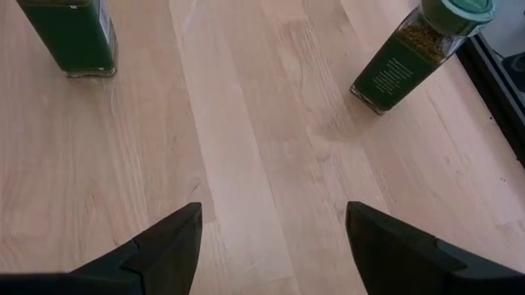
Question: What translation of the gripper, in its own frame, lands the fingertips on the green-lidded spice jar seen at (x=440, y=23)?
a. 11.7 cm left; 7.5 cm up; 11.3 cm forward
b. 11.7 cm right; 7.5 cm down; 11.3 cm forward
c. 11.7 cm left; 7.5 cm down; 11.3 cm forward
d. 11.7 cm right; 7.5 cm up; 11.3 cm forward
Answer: d. 11.7 cm right; 7.5 cm up; 11.3 cm forward

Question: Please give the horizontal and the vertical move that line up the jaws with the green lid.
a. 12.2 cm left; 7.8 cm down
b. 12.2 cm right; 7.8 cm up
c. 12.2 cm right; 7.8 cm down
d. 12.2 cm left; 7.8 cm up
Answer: b. 12.2 cm right; 7.8 cm up

